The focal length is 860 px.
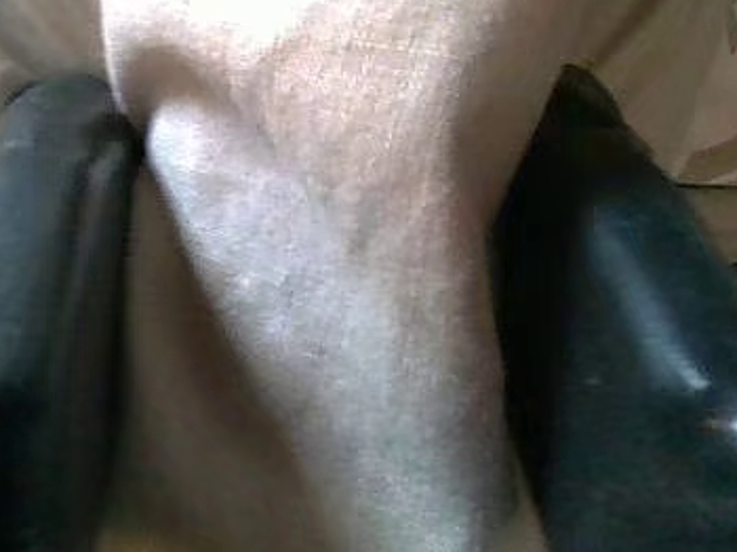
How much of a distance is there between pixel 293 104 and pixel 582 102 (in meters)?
0.03

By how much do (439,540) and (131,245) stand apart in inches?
1.41

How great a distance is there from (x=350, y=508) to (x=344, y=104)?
0.109 ft

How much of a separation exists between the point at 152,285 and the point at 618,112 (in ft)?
0.14

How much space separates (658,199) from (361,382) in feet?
0.09

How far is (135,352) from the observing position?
7.1 cm

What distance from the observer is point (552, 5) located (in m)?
0.06

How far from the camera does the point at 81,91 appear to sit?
0.08 m

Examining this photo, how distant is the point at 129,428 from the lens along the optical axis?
0.234 feet

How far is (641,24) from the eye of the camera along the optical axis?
0.319ft

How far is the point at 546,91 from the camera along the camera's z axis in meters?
0.06

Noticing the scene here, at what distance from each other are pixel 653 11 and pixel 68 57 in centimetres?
6.6

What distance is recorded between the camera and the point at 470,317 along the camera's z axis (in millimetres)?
65

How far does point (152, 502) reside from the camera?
73mm

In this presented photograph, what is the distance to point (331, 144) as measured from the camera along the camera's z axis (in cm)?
6.2

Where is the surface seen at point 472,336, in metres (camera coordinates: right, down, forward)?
(0.008, 0.004, 0.065)

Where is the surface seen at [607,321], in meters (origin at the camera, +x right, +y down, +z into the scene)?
(0.016, 0.003, 0.061)

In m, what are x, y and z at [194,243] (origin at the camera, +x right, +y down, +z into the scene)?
(-0.015, -0.003, 0.071)
